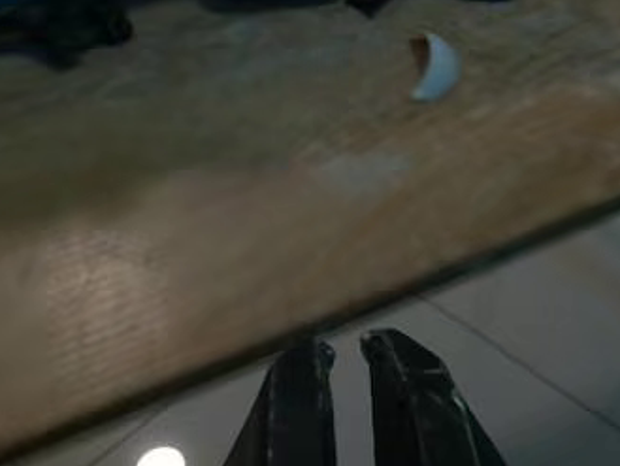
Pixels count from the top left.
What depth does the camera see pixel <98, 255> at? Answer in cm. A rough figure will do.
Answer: Approx. 22 cm
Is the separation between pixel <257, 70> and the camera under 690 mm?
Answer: Yes
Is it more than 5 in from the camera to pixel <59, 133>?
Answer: Yes
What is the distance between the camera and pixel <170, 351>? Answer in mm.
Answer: Approx. 194 mm
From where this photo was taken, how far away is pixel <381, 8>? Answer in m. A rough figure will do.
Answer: Approx. 0.31 m
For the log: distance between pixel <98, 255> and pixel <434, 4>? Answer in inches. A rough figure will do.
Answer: Approx. 7 in
